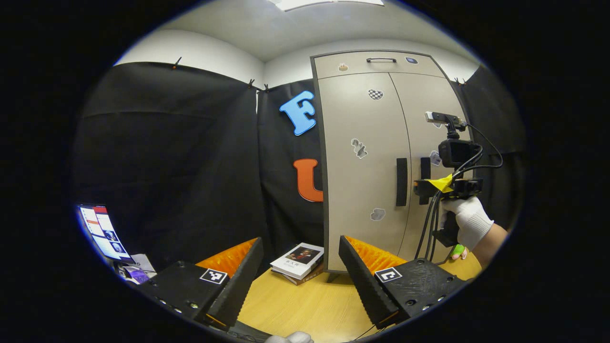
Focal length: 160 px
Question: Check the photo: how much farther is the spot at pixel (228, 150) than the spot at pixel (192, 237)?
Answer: 22.0 centimetres more distance.

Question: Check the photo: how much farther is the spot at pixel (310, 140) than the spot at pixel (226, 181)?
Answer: 12.5 centimetres more distance.

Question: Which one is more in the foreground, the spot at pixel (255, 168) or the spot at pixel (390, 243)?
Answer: the spot at pixel (390, 243)

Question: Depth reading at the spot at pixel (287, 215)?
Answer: The depth is 99.6 centimetres.

